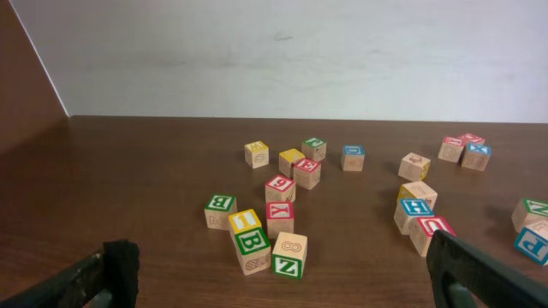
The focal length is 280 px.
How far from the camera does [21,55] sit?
1.844ft

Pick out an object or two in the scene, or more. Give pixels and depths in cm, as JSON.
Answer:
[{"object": "pale wall", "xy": [299, 51], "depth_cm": 55.1}]

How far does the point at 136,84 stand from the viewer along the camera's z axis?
24.14 inches

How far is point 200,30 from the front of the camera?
1.791ft

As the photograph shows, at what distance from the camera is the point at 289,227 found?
12.29 inches

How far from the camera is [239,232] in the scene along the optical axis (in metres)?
0.290

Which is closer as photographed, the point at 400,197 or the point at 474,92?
the point at 400,197

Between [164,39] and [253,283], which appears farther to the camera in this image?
[164,39]

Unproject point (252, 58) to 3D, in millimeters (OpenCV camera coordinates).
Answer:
(-45, -195, 565)

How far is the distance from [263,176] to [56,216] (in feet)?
0.925

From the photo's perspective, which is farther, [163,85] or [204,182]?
[163,85]

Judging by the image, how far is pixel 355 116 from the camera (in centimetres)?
60.7

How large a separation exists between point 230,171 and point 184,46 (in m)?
0.296

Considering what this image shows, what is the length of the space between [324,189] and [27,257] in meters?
0.363

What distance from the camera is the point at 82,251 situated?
309 millimetres

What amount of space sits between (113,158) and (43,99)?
0.280 m

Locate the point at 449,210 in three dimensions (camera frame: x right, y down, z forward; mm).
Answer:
(226, 73, 356)

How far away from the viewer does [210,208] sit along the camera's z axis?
1.060ft
